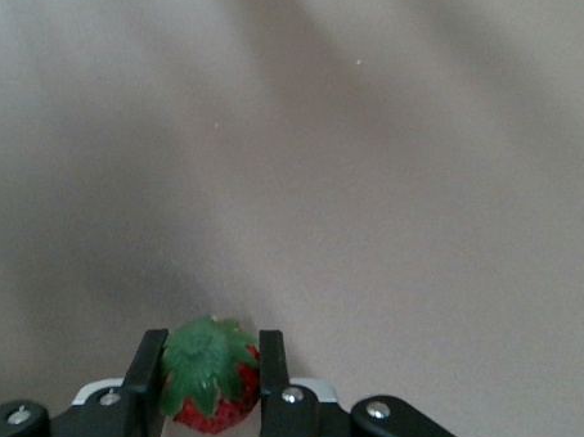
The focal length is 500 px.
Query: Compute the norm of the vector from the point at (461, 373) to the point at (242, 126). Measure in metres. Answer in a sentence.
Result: A string stretched from the point at (461, 373) to the point at (242, 126) would measure 0.128 meters.
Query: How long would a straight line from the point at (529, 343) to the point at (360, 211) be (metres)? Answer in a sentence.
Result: The point at (529, 343) and the point at (360, 211) are 0.076 meters apart.
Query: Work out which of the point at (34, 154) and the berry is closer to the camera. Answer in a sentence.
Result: Of the point at (34, 154) and the berry, the lower depth value goes to the berry.
